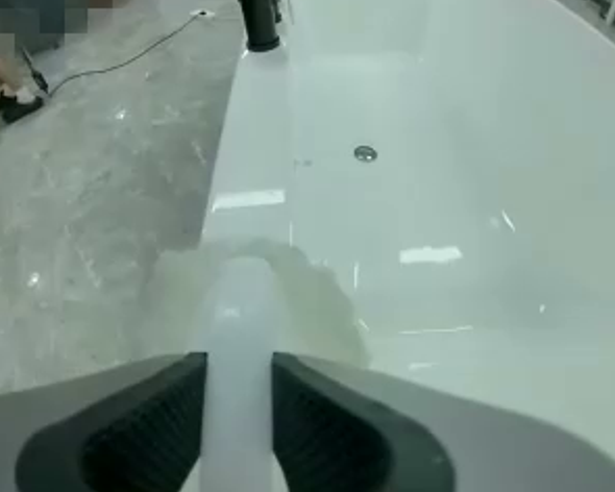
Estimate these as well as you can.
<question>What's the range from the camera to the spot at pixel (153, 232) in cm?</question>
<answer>87.7</answer>
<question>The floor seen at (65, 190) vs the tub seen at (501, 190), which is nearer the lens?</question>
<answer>tub</answer>
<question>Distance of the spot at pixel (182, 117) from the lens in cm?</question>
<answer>116.4</answer>
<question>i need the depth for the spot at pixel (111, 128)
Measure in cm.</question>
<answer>114.2</answer>
